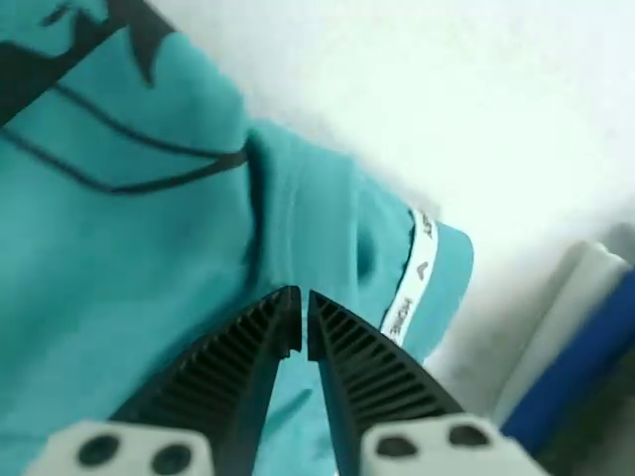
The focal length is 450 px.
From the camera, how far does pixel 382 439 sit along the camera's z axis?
7.5 cm

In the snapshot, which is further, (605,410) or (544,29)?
(544,29)

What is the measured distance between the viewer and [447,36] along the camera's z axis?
0.162 m

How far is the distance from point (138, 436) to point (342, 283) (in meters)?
0.080

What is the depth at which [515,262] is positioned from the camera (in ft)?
0.578

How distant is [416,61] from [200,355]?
0.124 m

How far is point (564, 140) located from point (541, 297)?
0.063 metres

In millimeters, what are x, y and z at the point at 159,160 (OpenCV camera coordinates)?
(-52, -24, 139)

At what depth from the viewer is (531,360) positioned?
0.575 ft

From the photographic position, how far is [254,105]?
6.00 inches

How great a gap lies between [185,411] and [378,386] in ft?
0.125

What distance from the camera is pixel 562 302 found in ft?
0.576

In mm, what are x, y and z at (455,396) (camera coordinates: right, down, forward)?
(51, 63, 179)

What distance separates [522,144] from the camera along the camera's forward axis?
172 millimetres

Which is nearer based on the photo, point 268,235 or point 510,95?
point 268,235

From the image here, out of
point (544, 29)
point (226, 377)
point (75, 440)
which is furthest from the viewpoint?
point (544, 29)

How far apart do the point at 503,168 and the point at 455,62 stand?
0.141ft

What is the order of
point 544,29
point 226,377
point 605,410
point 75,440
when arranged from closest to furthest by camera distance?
point 75,440
point 226,377
point 605,410
point 544,29

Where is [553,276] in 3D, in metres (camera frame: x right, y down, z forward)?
(0.091, 0.015, 0.180)

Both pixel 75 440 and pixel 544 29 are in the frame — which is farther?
pixel 544 29

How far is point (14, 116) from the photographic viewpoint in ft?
0.433

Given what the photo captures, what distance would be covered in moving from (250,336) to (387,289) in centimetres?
5.6

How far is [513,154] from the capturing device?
0.171 metres
